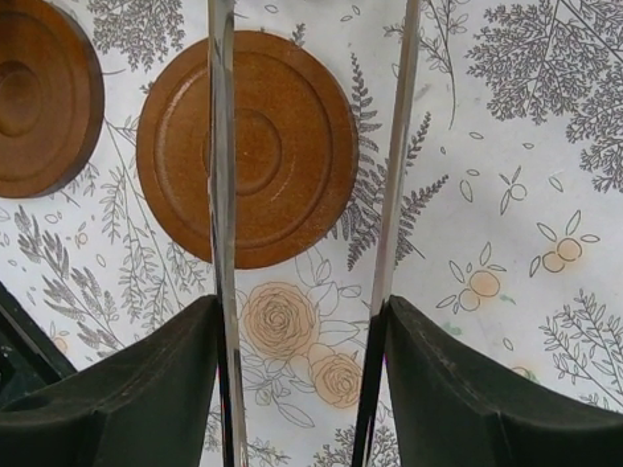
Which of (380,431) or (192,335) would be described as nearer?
(192,335)

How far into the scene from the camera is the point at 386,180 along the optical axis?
232 millimetres

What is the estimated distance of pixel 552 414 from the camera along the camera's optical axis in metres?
0.067

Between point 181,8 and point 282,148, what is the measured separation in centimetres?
9.0

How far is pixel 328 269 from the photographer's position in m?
0.247

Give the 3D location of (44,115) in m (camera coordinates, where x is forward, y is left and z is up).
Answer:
(0.276, 0.143, 0.063)

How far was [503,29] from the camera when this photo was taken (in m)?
0.215

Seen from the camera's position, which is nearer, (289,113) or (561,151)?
(561,151)

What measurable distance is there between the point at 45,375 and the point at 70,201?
0.109 metres

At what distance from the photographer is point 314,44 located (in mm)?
238

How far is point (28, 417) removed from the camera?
0.062 m

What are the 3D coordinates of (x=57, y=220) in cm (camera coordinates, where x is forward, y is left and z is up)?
(29.0, 14.3, 0.7)

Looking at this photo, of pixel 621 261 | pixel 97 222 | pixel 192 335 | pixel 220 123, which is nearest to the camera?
pixel 192 335

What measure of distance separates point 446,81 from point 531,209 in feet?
0.214

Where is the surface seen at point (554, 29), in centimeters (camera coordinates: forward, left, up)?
(21.0, -9.8, 8.2)

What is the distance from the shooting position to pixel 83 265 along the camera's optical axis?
0.287 m

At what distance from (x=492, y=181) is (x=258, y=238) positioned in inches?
4.22

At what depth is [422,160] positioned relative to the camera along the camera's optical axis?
229 mm

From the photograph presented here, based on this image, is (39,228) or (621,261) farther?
(39,228)

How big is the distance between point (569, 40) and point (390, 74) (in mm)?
72

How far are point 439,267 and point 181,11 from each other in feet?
0.575

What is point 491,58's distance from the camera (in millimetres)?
217

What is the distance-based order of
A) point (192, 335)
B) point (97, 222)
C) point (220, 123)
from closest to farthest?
point (192, 335) → point (220, 123) → point (97, 222)
